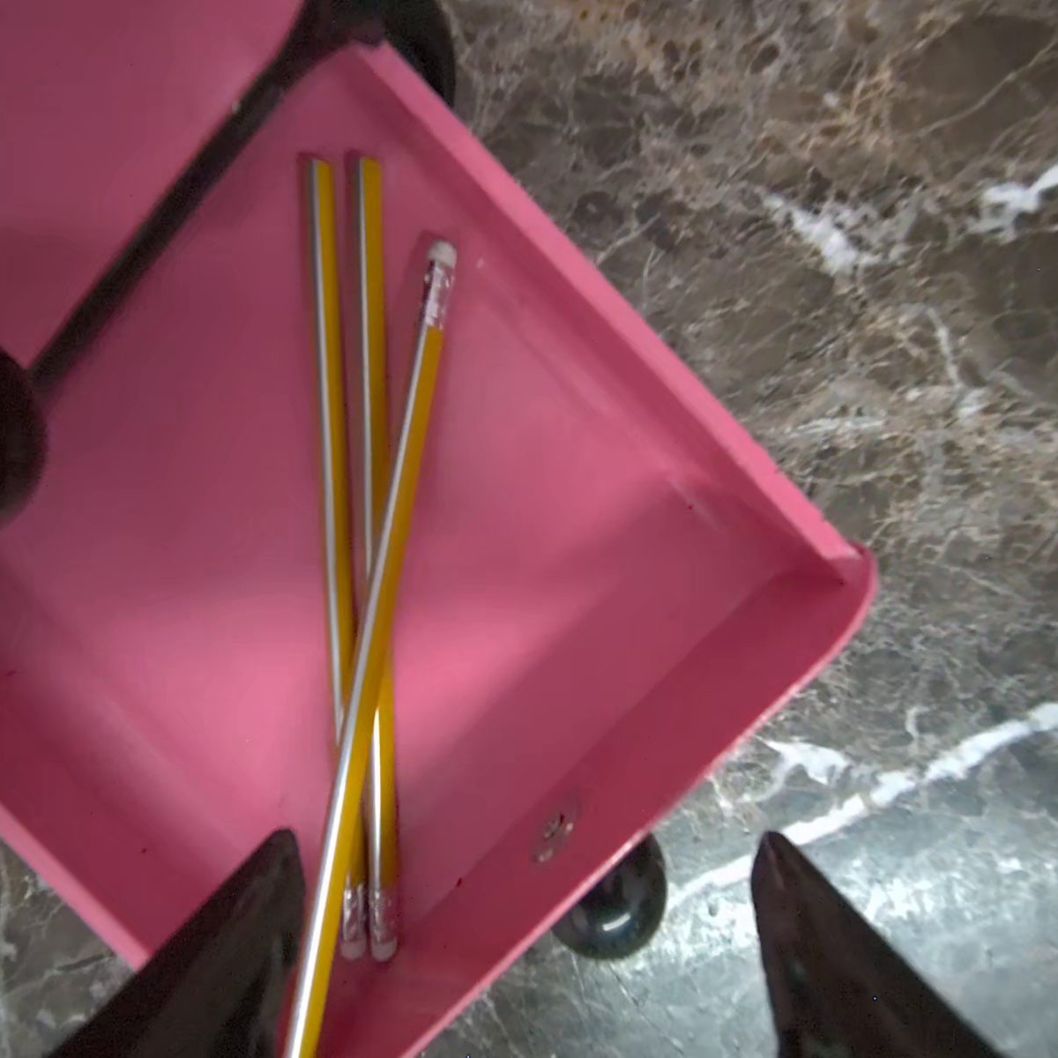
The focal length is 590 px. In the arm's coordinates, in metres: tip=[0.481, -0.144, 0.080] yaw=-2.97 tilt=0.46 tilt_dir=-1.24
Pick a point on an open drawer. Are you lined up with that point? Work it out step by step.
Open drawer: pixel (134, 566)
Where the gripper would land: (542, 733)
Offset right in the picture: about -0.110 m
Offset up in the picture: about 0.041 m
Picture right, in the arm's axes = (cos(yaw), sin(yaw)) = (cos(-2.97), sin(-2.97)) = (-0.985, -0.171)
Picture up, in the arm's axes = (-sin(yaw), cos(yaw)) = (0.171, -0.985)
Move = offset right * picture right + offset up * picture up = -0.110 * (-0.985, -0.171) + 0.041 * (0.171, -0.985) = (0.115, -0.022) m
Target = tip + move = (0.481, -0.144) + (0.115, -0.022) = (0.596, -0.166) m
Distance to move = sqrt(0.115^2 + (-0.022)^2) = 0.117 m
Lined up (within 0.02 m)? 0.117 >= 0.02, so no
